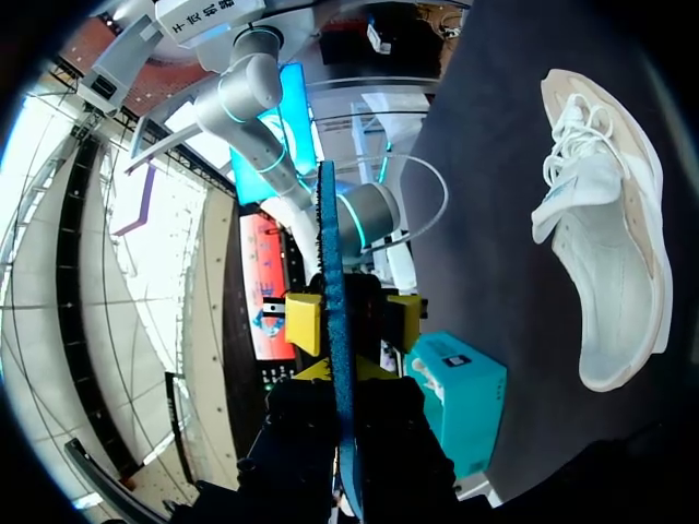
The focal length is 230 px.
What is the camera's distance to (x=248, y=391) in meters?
5.562

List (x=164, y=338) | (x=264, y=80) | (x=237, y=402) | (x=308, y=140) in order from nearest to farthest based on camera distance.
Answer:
(x=264, y=80)
(x=308, y=140)
(x=164, y=338)
(x=237, y=402)

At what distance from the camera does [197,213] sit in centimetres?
474.2

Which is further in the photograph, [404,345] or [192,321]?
[192,321]

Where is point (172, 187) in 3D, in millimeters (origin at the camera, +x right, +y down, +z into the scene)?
(-3845, -1760, 3765)

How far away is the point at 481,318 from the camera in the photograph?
44.6 cm

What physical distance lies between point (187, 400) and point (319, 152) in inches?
244.35

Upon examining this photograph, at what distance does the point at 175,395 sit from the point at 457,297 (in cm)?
589.4

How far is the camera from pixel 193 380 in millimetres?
4132

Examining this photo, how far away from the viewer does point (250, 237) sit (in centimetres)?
648.5

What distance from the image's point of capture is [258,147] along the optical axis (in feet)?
1.427

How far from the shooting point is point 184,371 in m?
3.978

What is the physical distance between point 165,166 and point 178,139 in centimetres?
296.2

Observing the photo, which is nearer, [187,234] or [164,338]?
[164,338]

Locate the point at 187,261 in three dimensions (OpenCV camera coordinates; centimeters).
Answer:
(-380.1, -14.2, 454.5)

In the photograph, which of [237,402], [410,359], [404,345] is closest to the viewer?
[404,345]

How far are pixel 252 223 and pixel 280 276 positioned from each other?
1.834 m

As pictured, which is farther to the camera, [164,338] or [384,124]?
[164,338]

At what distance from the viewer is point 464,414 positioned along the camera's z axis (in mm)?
326

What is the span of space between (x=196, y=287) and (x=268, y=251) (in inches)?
97.09

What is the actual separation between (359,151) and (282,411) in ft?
8.717

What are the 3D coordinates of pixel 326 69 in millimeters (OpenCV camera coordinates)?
(-166, -1545, 1303)

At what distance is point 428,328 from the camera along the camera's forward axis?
0.858 m
